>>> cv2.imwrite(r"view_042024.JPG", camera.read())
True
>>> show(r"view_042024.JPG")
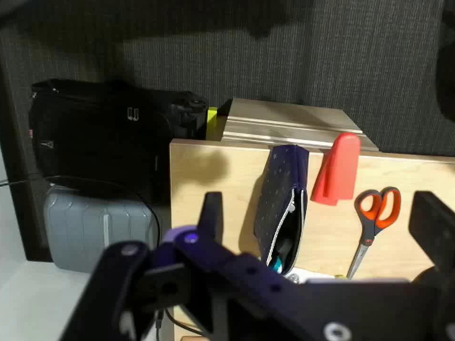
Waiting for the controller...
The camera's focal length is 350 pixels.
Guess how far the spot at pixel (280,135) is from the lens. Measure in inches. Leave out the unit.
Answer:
33.5
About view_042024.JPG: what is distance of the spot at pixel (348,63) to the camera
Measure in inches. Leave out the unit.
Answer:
46.3
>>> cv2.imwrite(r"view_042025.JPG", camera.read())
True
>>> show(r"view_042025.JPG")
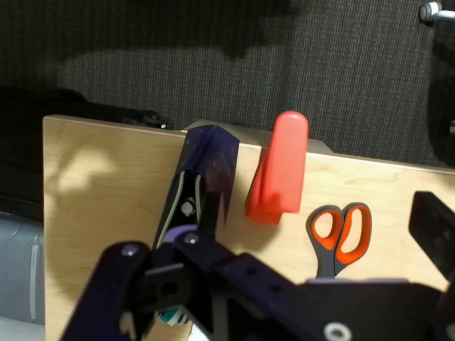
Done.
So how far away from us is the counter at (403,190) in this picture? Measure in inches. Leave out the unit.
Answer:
15.1
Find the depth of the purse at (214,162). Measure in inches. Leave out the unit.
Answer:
12.0
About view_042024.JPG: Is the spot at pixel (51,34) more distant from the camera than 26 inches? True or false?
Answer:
true
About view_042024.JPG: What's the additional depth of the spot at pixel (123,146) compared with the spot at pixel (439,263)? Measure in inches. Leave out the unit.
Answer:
39.5
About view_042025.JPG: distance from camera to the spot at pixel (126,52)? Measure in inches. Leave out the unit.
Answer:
44.5
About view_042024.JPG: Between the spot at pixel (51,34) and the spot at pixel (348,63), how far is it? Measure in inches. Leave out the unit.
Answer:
40.5
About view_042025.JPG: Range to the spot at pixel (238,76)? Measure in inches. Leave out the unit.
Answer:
43.4
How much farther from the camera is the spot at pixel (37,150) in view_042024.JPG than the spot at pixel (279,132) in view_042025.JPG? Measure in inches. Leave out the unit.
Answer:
32.2
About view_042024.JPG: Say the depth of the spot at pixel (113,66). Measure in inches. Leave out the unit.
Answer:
50.3
